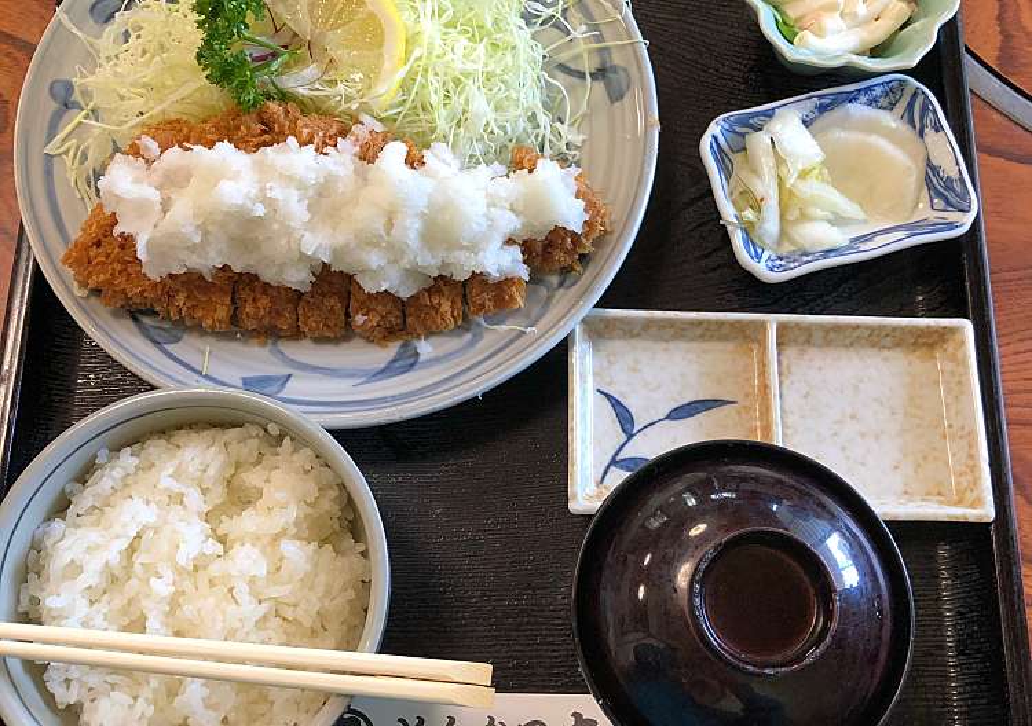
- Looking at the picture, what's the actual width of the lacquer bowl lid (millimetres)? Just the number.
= 98
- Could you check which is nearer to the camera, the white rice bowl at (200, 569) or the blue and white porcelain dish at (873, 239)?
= white rice bowl
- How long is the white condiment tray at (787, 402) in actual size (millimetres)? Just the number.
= 150
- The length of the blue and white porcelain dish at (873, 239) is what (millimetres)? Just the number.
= 94
